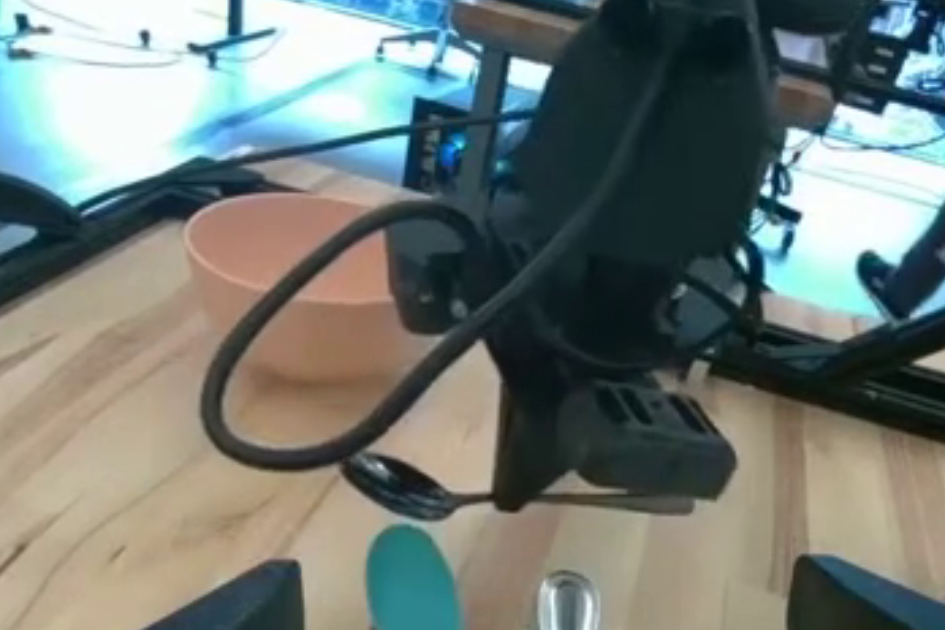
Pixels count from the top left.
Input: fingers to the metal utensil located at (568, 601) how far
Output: 20.3 centimeters
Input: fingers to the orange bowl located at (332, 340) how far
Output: 37.9 centimeters
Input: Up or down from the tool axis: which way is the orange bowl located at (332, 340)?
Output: down
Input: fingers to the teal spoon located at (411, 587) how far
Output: 20.4 centimeters
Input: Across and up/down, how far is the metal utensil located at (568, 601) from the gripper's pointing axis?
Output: 2.0 centimeters to the right and 10.1 centimeters down
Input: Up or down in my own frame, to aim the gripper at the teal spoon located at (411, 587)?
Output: down
